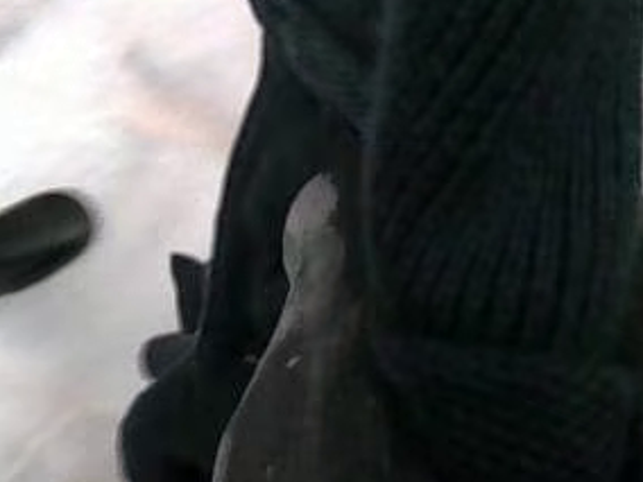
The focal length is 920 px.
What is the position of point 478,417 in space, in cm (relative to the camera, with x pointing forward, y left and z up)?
(5.7, -1.0, -1.1)

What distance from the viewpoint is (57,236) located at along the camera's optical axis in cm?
78.0

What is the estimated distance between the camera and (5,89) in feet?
2.844

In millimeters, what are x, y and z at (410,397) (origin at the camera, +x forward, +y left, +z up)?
(59, -6, -10)

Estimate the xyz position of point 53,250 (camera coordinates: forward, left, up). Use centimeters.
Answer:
(78.0, 22.5, -0.8)

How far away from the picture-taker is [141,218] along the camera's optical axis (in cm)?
84.1

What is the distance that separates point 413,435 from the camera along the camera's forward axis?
0.194ft

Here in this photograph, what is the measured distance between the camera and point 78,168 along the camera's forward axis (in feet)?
2.787

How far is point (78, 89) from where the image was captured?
873 millimetres

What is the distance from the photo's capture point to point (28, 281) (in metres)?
0.780

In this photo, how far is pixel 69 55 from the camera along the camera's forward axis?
883 mm

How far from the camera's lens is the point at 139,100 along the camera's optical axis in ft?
2.879
